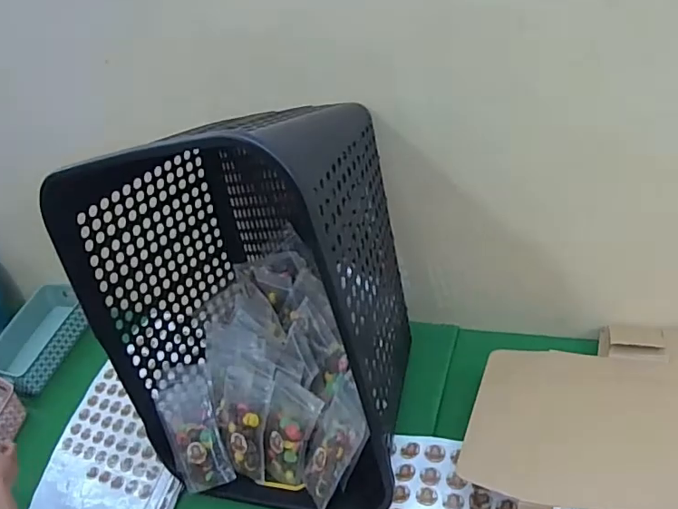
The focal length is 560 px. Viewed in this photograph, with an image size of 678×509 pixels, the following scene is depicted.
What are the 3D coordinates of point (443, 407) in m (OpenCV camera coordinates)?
(0.166, 0.251, 0.882)

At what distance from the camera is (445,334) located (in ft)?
3.335

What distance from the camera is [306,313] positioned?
0.949 meters

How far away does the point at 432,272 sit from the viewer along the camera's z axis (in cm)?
99.8

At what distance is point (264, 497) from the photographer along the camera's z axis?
2.713 ft

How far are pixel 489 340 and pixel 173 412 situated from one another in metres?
0.600

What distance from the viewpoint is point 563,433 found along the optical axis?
27.85 inches

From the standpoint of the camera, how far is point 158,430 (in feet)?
2.852

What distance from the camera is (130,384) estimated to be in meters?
0.840

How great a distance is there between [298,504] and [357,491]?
0.116 metres

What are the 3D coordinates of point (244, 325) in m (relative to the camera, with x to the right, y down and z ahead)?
(-0.163, 0.113, 0.925)

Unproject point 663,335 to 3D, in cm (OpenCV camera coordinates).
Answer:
(55.5, 14.0, 83.6)

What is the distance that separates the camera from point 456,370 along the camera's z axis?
0.941 m

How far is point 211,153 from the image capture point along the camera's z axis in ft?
3.178
